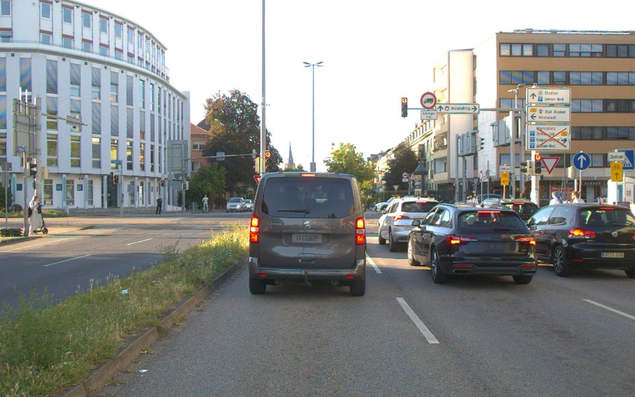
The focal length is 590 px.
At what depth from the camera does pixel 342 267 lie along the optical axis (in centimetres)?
889

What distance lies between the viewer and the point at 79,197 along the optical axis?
213 ft

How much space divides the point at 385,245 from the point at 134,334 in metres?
14.0

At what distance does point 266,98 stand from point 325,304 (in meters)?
17.5

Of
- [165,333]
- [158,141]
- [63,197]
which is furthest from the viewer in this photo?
[158,141]

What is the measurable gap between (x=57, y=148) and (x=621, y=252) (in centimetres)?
6021

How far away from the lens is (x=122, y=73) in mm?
68151

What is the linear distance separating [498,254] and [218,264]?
522 cm

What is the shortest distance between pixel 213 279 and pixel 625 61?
66.0 metres

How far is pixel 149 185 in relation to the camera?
2871 inches

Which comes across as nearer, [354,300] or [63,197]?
[354,300]

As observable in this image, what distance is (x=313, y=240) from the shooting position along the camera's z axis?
8.88m

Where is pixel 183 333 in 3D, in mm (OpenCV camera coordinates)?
(-1516, 1458, 6771)

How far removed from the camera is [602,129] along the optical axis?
63.7 meters

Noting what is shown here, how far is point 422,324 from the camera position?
7.39m

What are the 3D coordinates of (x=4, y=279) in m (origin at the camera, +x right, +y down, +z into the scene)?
(-6.06, 1.50, 11.60)

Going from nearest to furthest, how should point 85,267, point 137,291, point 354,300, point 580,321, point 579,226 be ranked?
point 580,321 → point 137,291 → point 354,300 → point 579,226 → point 85,267

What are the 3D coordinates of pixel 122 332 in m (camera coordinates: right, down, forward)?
(-1.91, 1.26, 5.86)

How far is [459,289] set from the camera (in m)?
10.2

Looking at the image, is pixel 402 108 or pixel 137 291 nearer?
pixel 137 291

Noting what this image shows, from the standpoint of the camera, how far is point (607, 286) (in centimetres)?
1065

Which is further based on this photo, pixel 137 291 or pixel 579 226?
pixel 579 226

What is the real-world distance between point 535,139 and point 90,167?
51.4 m
